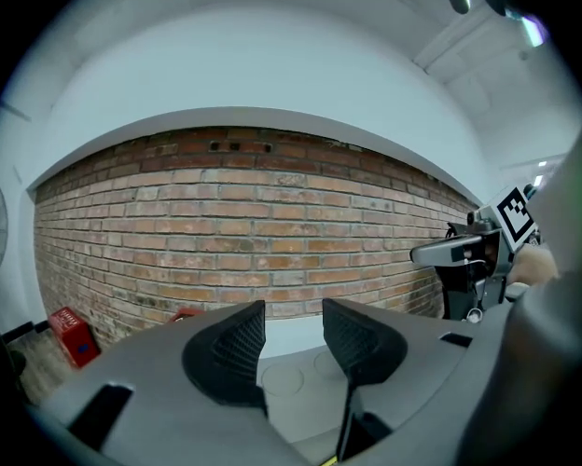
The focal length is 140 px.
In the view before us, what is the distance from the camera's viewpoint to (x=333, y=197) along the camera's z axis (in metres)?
0.501

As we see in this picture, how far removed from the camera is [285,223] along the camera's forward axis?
469 mm

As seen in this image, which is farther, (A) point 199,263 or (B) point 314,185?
(B) point 314,185

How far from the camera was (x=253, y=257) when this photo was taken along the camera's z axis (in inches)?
17.67

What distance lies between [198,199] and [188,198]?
3.5 cm

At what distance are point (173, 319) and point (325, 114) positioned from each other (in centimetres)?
78.8

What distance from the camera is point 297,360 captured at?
236mm

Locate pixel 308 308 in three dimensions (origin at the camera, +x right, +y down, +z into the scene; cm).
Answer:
(6.3, 28.3, 48.3)

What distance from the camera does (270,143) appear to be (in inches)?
18.01

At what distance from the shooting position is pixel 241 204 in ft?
1.451

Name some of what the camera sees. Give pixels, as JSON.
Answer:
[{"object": "grey lid", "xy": [293, 382]}, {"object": "knife", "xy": [325, 464]}]

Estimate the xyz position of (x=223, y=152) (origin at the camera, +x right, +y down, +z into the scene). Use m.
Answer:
(-0.237, -0.282, 0.428)

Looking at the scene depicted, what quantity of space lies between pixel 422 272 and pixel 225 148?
1.117 meters

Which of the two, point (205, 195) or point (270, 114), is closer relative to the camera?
point (270, 114)

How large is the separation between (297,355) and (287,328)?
6.85 inches

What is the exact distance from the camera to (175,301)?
15.44 inches

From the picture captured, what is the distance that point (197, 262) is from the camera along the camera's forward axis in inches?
16.27

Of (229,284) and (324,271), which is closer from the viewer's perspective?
(229,284)
